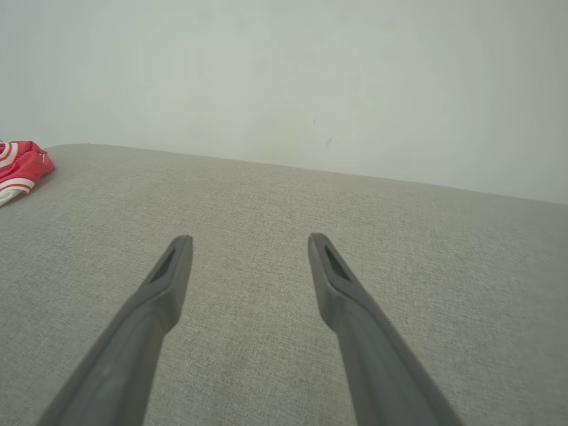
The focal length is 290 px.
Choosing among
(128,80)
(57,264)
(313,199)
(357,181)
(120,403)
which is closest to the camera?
(120,403)

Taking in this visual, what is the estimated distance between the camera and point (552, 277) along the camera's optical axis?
244mm

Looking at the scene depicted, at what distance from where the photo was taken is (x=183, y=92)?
63.0 cm

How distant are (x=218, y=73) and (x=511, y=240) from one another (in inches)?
22.03

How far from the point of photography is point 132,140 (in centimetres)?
72.0

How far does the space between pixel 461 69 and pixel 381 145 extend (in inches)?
6.40

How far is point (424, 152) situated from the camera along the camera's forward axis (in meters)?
0.554

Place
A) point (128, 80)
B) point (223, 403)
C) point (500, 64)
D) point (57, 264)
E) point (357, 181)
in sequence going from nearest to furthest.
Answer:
point (223, 403)
point (57, 264)
point (357, 181)
point (500, 64)
point (128, 80)

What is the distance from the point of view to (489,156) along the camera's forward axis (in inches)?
20.74

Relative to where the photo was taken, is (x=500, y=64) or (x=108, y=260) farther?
(x=500, y=64)

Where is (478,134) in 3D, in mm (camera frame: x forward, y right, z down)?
(517, 328, -133)

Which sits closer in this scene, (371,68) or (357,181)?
(357,181)

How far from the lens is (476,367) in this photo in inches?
6.90

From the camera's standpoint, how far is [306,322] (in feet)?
0.646

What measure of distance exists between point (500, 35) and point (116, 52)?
2.367 feet

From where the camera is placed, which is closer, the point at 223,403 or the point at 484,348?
the point at 223,403

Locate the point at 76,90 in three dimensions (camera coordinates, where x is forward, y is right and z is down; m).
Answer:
(0.701, -0.526, -0.311)

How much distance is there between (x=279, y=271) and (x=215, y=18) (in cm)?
53.3

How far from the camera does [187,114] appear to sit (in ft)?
2.129

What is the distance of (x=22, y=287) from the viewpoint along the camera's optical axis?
0.217m

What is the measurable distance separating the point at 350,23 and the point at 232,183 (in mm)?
346

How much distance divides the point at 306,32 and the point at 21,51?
737 mm

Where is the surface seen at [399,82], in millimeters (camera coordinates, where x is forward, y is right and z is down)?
(518, 193, -220)
